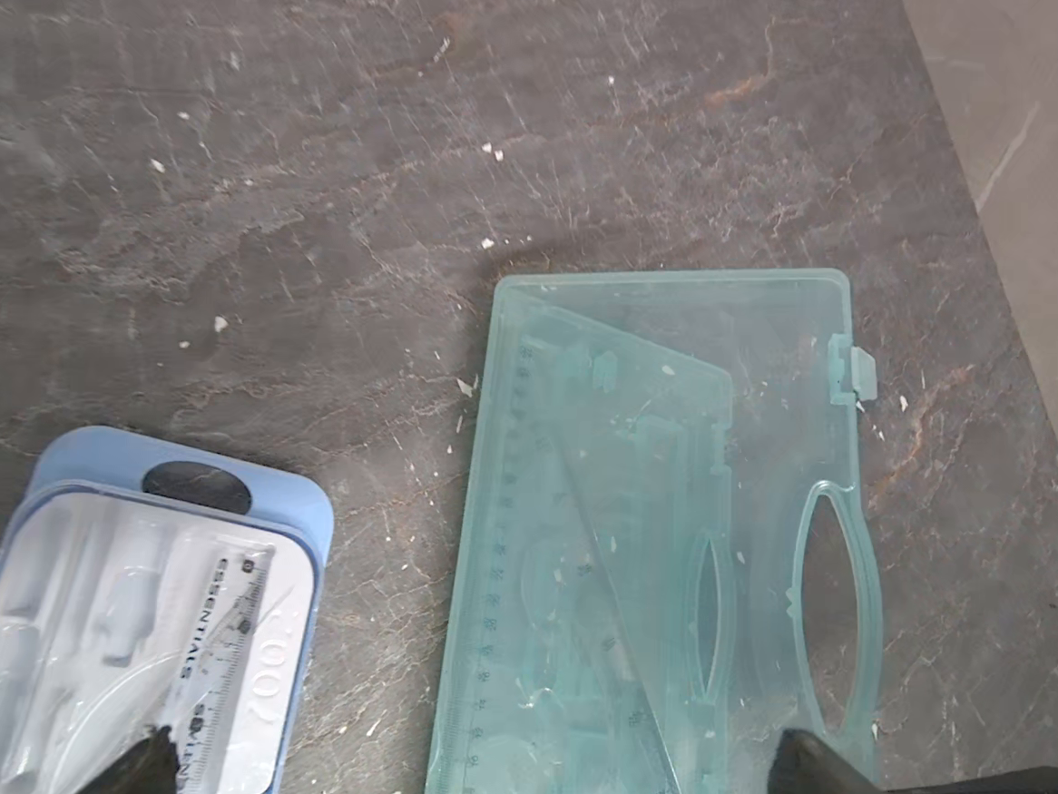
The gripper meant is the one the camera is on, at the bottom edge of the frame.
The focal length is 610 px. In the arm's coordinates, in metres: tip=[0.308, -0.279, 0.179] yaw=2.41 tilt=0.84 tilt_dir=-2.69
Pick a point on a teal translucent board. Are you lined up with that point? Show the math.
Teal translucent board: pixel (672, 390)
Spot straight below the gripper: (311, 689)
Offset right in the image ≈ 0.188 m
Offset up in the image ≈ 0.141 m
Image right, in the arm's axes = (cos(yaw), sin(yaw)) = (cos(2.41), sin(2.41)) = (-0.744, 0.668)
Image up, in the arm's axes = (-sin(yaw), cos(yaw)) = (-0.668, -0.744)
Move = offset right · image right + offset up · image up = 0.188 · (-0.744, 0.668) + 0.141 · (-0.668, -0.744) = (-0.234, 0.021) m
Target = tip + move = (0.308, -0.279) + (-0.234, 0.021) = (0.074, -0.258) m
Distance to move = √((-0.234)² + 0.021²) = 0.235 m
Lined up (within 0.02 m)? 0.235 ≥ 0.02, so no
